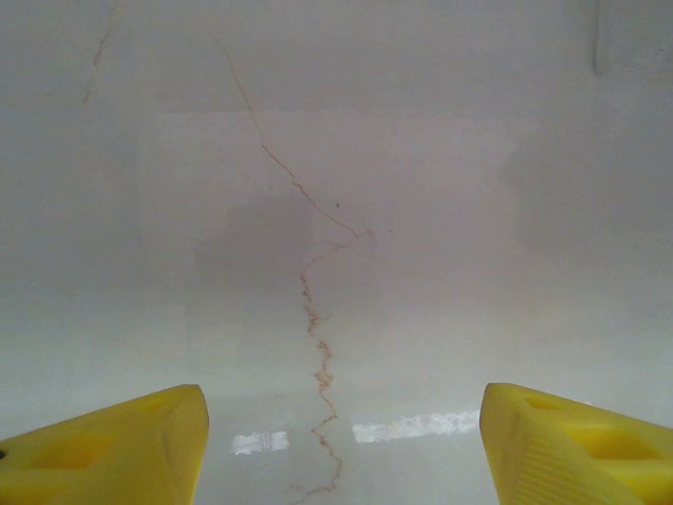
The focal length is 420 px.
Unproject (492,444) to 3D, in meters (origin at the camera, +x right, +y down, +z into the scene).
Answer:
(0.033, 0.041, 0.088)

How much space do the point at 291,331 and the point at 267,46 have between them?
0.335 ft

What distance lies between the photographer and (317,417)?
0.157m

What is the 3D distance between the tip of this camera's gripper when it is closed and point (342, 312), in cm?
6.3

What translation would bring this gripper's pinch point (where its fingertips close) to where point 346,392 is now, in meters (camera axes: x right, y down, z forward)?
(0.002, 0.019, 0.064)

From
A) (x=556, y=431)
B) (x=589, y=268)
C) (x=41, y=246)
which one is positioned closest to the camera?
(x=556, y=431)

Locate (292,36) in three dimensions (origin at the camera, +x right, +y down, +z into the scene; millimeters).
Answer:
(-16, -76, 145)

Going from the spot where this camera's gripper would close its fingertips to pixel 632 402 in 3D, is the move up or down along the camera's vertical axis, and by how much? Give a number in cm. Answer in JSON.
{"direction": "down", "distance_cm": 3.1}

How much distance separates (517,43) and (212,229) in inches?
5.34

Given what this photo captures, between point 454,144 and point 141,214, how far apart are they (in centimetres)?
11.7

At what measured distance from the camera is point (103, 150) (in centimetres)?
13.9

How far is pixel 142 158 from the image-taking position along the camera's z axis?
14.1 cm

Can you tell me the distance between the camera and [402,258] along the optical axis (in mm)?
157

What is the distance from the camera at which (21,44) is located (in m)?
0.133

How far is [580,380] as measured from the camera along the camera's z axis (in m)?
0.173

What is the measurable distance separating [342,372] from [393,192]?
0.233 ft

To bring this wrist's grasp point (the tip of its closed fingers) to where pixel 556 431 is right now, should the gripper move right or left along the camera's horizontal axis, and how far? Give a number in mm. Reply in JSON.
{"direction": "right", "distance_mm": 35}

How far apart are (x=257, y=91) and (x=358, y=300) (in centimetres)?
8.4

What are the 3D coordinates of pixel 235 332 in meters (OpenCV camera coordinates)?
(-0.037, 0.029, 0.150)

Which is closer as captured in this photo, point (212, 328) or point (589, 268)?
point (212, 328)

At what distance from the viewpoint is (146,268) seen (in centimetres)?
14.3

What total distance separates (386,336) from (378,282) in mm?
21

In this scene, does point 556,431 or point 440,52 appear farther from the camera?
point 440,52

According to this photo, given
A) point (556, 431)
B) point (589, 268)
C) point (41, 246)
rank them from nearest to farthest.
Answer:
point (556, 431) → point (41, 246) → point (589, 268)

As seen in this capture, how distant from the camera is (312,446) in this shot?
157 mm

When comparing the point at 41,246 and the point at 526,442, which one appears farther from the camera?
the point at 41,246

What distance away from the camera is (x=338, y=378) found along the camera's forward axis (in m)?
0.157
